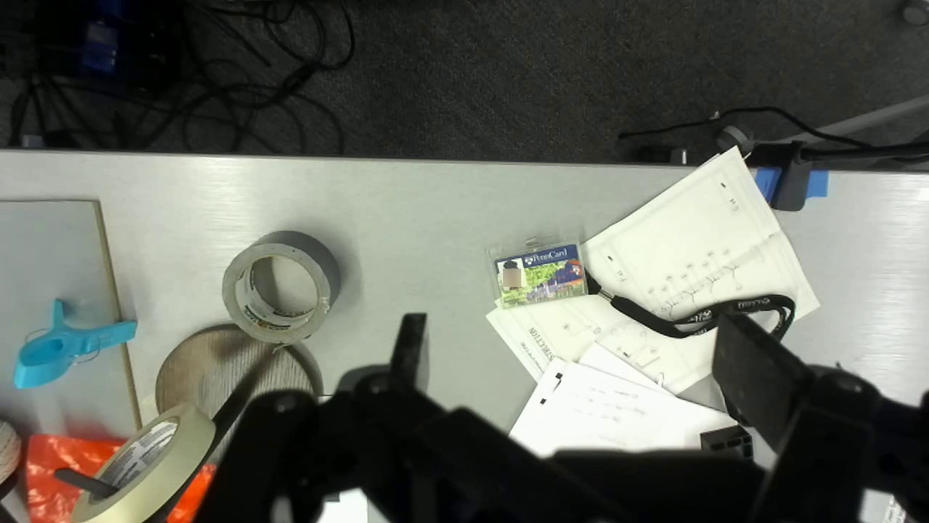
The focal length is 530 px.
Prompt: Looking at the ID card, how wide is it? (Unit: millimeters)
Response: 55

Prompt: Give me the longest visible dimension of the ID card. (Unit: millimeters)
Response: 88

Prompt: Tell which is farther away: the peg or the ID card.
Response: ID card

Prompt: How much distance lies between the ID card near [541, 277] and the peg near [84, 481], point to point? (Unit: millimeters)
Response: 413

